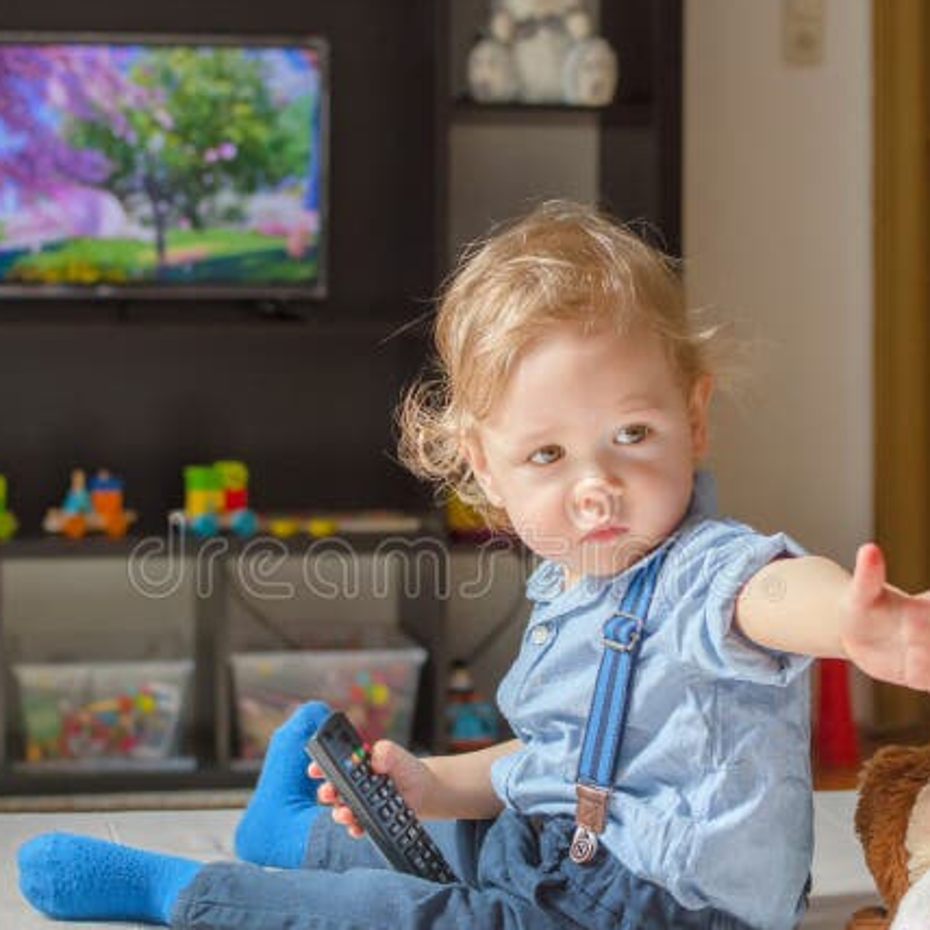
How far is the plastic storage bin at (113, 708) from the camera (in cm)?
321.1
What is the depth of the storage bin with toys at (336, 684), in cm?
324.2
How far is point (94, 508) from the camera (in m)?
3.238
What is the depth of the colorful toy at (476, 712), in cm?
331.6
